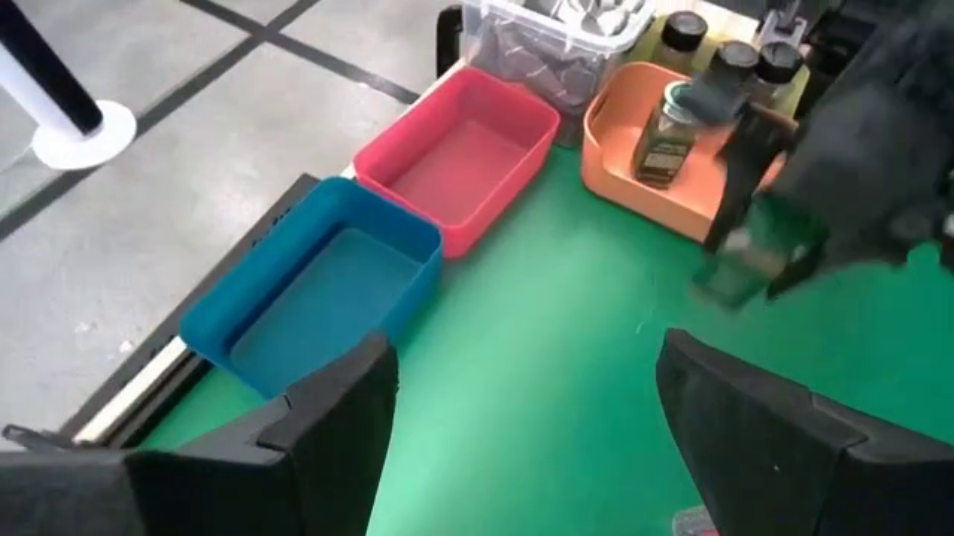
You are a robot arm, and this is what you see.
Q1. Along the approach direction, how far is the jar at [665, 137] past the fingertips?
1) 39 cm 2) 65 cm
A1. 1

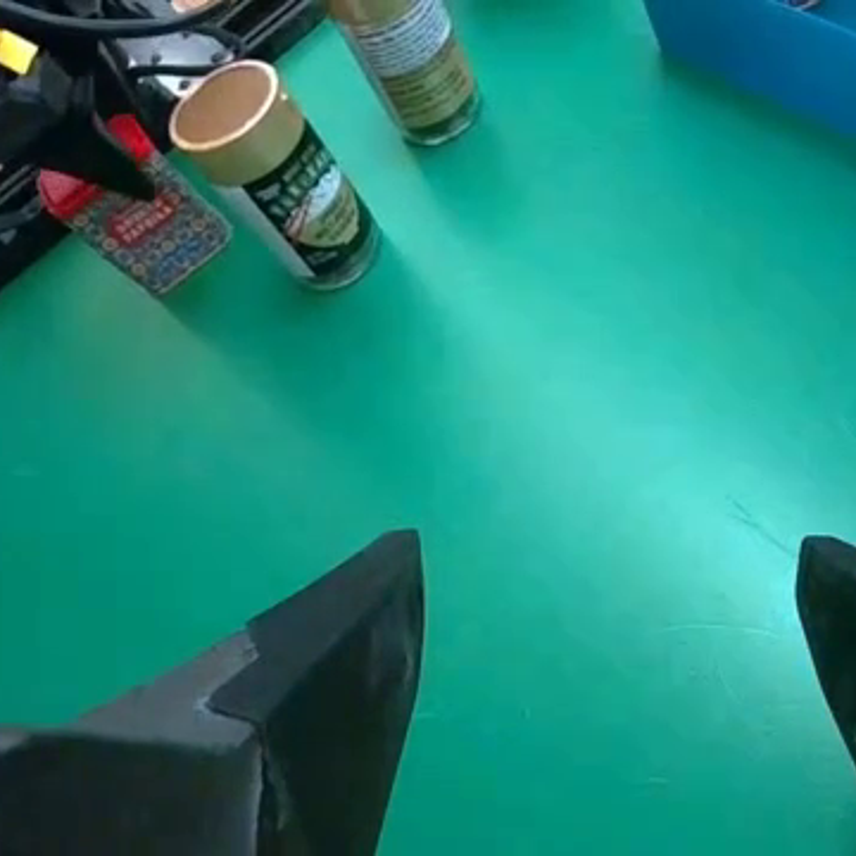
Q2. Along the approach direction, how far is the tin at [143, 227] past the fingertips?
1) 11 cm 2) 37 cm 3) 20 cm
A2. 2

